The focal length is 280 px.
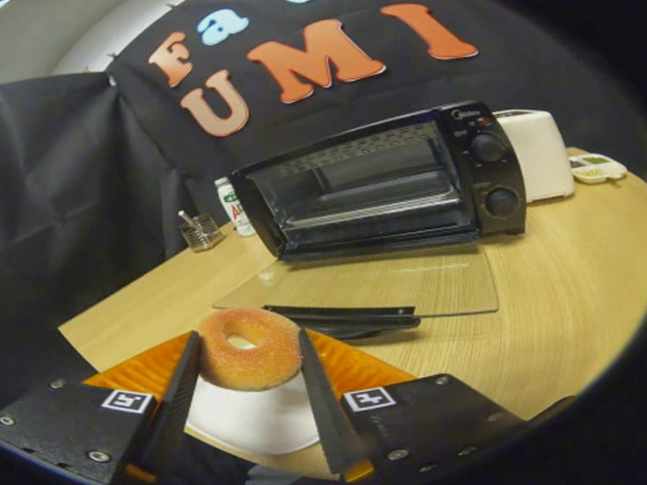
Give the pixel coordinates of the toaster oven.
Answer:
(388, 181)

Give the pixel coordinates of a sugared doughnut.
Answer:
[250, 347]

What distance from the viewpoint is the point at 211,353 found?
0.123 metres

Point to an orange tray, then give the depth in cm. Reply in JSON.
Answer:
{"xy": [361, 370], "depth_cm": 10.7}

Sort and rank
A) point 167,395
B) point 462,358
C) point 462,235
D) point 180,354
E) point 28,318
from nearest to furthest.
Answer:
point 167,395, point 180,354, point 462,358, point 462,235, point 28,318

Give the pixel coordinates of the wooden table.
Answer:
(559, 295)

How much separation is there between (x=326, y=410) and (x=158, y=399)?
5.7 centimetres

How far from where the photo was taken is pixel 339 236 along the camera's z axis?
0.392 metres

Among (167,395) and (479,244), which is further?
(479,244)

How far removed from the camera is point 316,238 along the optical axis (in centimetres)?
41.1

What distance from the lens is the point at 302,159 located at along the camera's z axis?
351 millimetres

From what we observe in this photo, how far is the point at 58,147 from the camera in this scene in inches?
26.32

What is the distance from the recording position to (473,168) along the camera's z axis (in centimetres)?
25.1

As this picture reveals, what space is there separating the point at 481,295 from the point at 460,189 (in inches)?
5.04

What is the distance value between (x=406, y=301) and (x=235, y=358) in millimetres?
199

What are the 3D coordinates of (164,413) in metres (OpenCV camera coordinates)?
(-0.045, 0.065, 0.064)

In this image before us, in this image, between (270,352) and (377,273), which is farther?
(377,273)

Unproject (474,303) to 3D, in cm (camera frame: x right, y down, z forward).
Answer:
(14.6, 6.5, 23.3)

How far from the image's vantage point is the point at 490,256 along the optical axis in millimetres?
272

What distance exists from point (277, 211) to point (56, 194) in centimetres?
92.5

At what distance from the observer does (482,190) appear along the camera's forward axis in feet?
0.859

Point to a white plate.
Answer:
[251,423]
